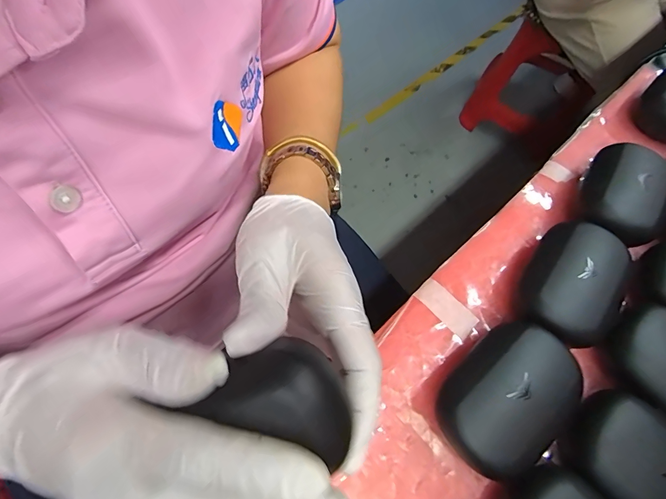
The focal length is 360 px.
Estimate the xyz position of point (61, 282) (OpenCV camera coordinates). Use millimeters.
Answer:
(-135, 16, 184)

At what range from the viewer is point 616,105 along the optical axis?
34.0cm

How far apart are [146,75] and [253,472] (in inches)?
6.47

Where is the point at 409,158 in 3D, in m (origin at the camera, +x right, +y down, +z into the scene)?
(0.249, -0.298, 1.173)

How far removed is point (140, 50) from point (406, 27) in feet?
7.504

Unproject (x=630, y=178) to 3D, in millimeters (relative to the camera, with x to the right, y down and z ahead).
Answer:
(214, -51, 257)

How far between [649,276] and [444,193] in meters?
0.934

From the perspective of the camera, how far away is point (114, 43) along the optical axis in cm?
14.6

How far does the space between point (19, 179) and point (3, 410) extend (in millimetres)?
92

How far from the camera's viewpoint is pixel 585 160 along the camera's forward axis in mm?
309

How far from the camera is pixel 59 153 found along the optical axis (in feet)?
0.504

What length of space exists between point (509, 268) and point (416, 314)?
0.257 ft

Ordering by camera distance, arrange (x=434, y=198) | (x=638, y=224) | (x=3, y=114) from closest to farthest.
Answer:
(x=3, y=114) < (x=638, y=224) < (x=434, y=198)

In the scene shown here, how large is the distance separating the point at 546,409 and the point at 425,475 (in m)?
0.076

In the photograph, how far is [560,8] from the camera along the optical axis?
82.6cm

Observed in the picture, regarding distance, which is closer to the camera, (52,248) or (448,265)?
(52,248)

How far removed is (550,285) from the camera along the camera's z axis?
0.752 feet

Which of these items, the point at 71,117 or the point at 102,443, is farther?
the point at 71,117

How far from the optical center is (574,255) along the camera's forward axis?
0.760 ft

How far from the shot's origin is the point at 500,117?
116.5cm

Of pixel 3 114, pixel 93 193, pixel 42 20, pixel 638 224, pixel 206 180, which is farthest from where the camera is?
pixel 638 224

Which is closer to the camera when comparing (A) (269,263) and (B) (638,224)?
(A) (269,263)

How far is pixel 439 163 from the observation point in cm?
118.1
